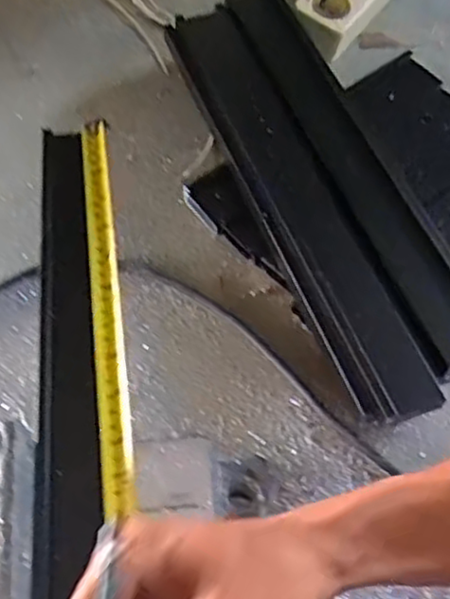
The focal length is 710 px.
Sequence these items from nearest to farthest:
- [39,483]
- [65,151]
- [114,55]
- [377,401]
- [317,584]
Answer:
1. [317,584]
2. [39,483]
3. [377,401]
4. [65,151]
5. [114,55]

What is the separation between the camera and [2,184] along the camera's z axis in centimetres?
62.8

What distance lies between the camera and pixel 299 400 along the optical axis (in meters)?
0.515

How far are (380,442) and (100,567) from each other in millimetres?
272

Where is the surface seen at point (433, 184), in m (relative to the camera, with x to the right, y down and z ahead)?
(0.169, -0.093, 0.589)

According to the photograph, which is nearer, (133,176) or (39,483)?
(39,483)

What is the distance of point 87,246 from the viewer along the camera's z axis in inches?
18.94

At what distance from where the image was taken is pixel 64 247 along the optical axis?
0.478 metres

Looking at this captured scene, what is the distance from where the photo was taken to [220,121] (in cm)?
59.3

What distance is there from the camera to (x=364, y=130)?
58.7cm

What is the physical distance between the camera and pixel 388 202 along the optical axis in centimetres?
53.8

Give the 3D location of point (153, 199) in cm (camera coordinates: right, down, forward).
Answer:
(-6.2, -8.7, 61.5)

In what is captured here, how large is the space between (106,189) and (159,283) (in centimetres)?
9.5

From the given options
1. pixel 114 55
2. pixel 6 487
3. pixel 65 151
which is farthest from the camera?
pixel 114 55

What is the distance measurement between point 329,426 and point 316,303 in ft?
0.288

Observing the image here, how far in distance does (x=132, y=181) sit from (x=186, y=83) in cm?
11.6

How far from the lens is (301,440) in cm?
50.1

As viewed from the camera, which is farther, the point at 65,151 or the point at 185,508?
the point at 65,151

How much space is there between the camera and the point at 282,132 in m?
0.580

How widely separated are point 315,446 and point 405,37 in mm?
430

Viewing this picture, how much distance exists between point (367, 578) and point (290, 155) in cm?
34.9

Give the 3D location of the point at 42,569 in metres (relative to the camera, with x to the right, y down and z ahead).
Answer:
(-0.098, 0.145, 0.370)

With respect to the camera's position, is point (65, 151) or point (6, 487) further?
point (65, 151)
